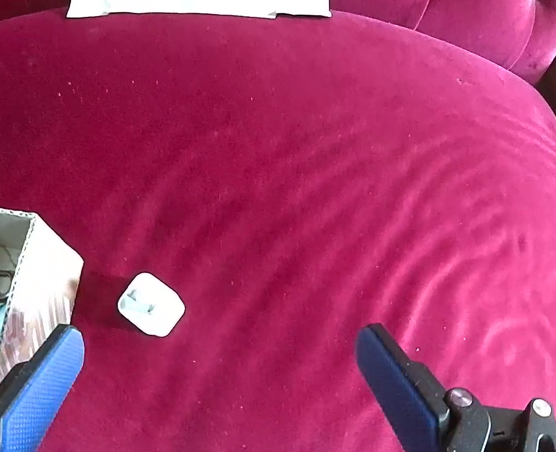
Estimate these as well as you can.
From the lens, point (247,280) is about 20 cm away.
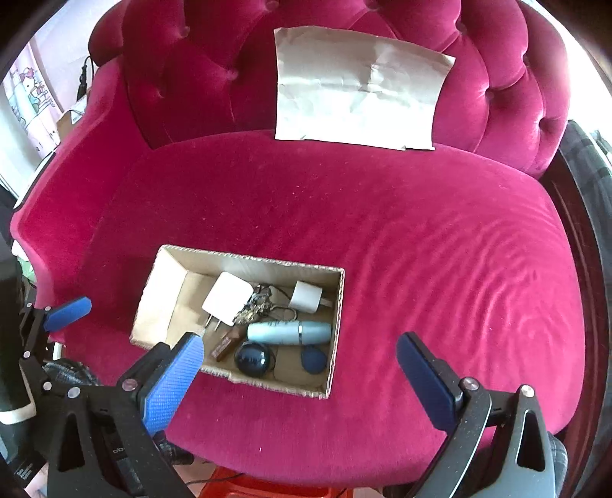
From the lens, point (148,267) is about 31 cm away.
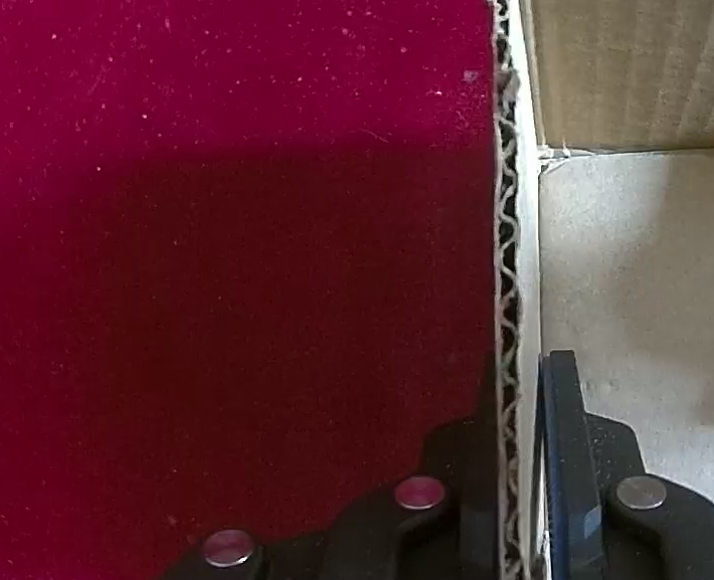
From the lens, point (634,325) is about 12 cm away.
